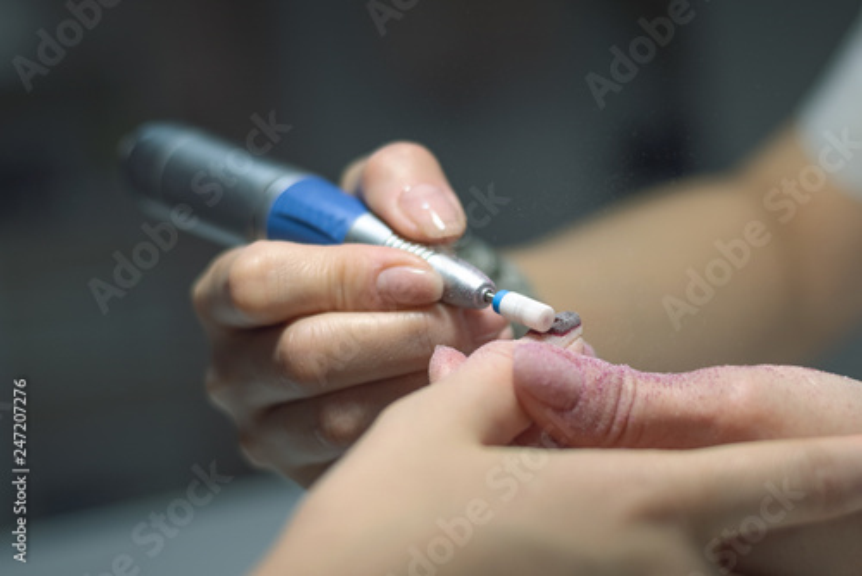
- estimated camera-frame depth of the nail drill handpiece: 37.4 cm
